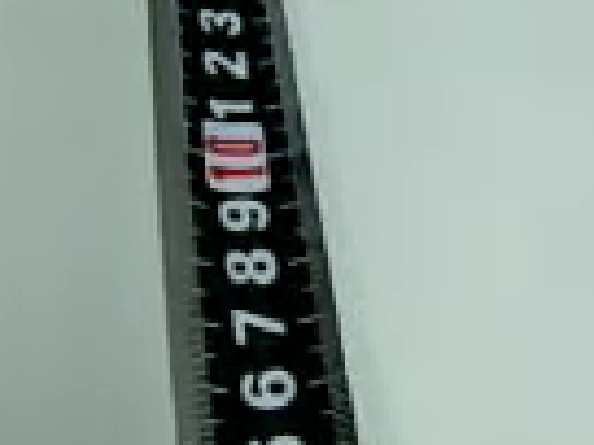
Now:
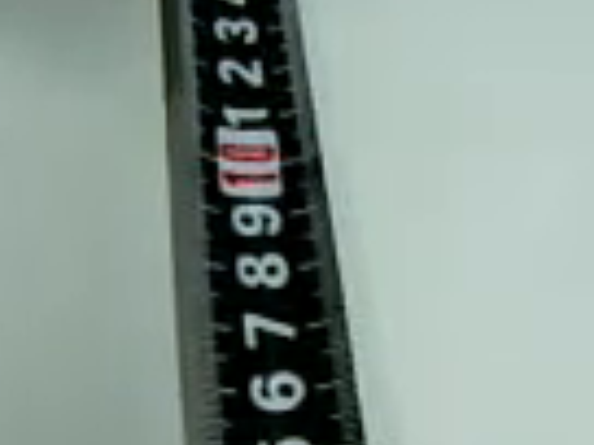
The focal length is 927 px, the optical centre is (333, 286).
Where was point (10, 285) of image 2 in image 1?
[4, 150]
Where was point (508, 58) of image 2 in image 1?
out of view
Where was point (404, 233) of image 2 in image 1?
[374, 93]
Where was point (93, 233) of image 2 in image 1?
[83, 101]
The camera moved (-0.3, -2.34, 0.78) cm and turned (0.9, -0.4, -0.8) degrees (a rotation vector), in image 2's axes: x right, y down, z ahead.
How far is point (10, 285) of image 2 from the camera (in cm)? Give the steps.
In image 1: (4, 150)
Lens distortion: too large to triangulate
Depth by eye ≈ 15.6 cm
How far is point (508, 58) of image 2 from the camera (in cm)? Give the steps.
In image 1: out of view, so can't triangulate
Depth by eye ≈ 17.4 cm
